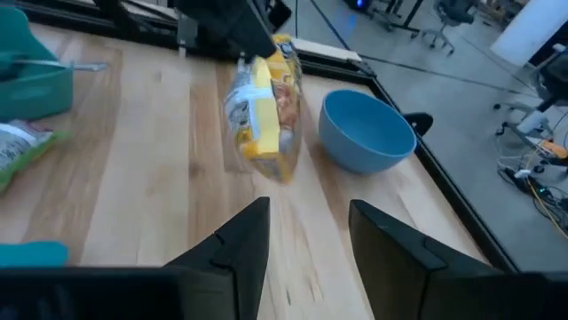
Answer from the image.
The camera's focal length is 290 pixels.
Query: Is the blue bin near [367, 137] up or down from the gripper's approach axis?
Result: down
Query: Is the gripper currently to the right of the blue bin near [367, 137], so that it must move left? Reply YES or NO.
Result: NO
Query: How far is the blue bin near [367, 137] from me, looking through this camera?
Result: 19.2 in
